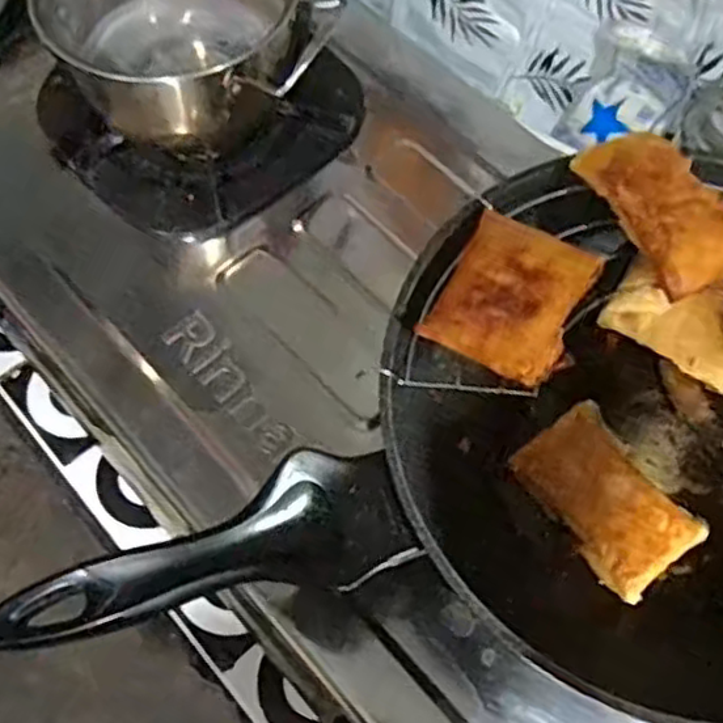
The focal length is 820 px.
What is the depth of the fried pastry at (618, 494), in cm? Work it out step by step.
Edges: (541, 431), (669, 569)
Real size ≈ 10.5 cm
Size in pixels = sqrt((669 - 541)^2 + (569 - 431)^2) = 188 px
Depth = focal length * real size / size in pixels = 820 * 10.5 / 188 = 45.8 cm
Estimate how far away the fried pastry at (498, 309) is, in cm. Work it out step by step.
Edges: (543, 231), (476, 362)
Real size ≈ 7.5 cm
Size in pixels = sqrt((543 - 476)^2 + (362 - 231)^2) = 147 px
Depth = focal length * real size / size in pixels = 820 * 7.5 / 147 = 41.8 cm
